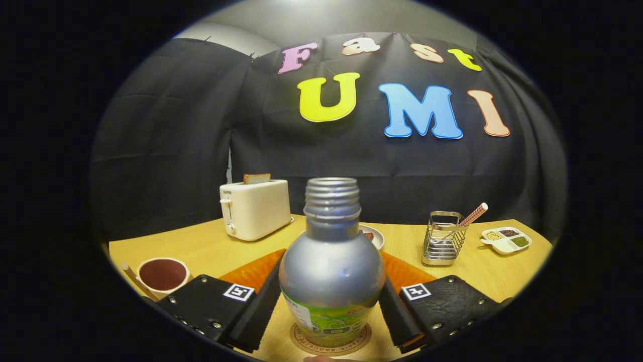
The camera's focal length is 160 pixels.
Subtracting the depth of the orange mat at 251,271 from that of the counter at 200,246 gives 240 millimeters.
For the toaster at 255,208 versus the spot at 376,216, closer to the camera is the toaster at 255,208.
Seen from the camera, of the silver bottle at 331,266 and the spot at 237,101 the further one is the spot at 237,101.
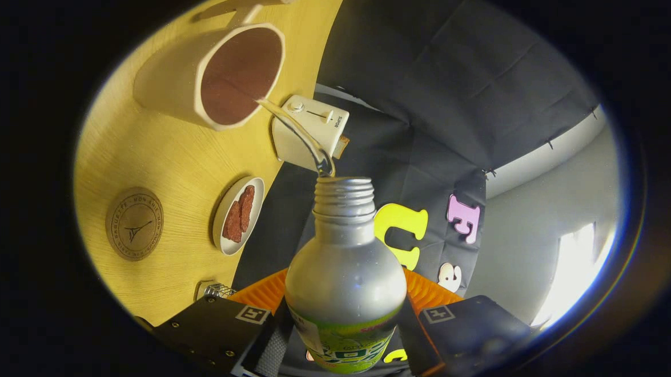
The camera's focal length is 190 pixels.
Subtracting the depth of the spot at 204,117 from that of the spot at 288,112 gives 326 millimeters.
For the bottle at 345,282 versus the spot at 438,81, closer to the camera is the bottle at 345,282.
Seen from the camera, of the spot at 261,258 and the spot at 422,272 the further one is the spot at 422,272.
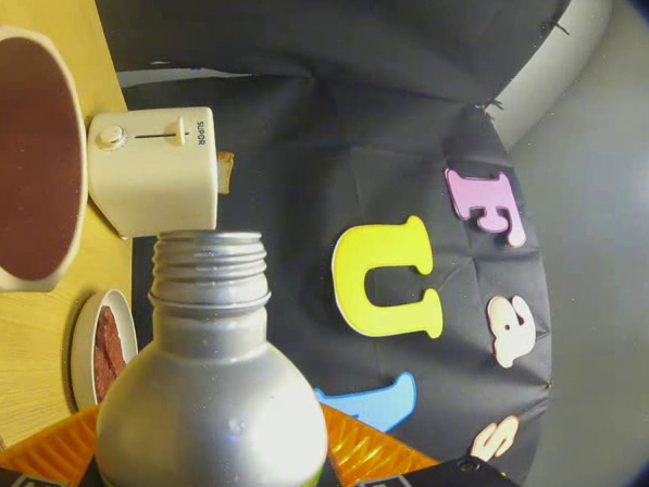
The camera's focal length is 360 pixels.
Subtracting the depth of the silver bottle at 209,421 from that of the spot at 66,192 gives 40 millimeters.
For the cream toaster at 154,171 versus the spot at 186,348, closer to the camera is the spot at 186,348.
Seen from the camera, of the spot at 413,429 and the small white dish at 102,350 the further one is the spot at 413,429.
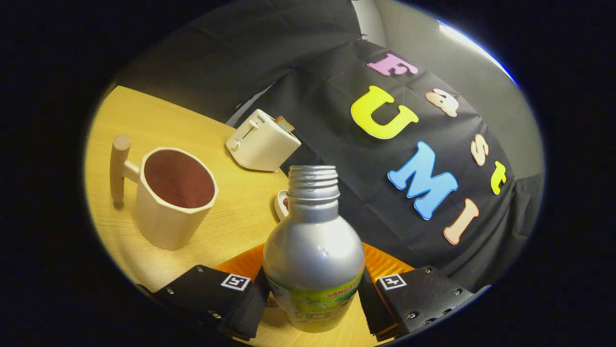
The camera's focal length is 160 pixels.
For the orange ribbed coaster at 385,262 versus the cream toaster at 262,142, closer to the camera is the orange ribbed coaster.
Seen from the camera, of the bottle at 313,250 and the wooden table at 231,226 the further one is the wooden table.
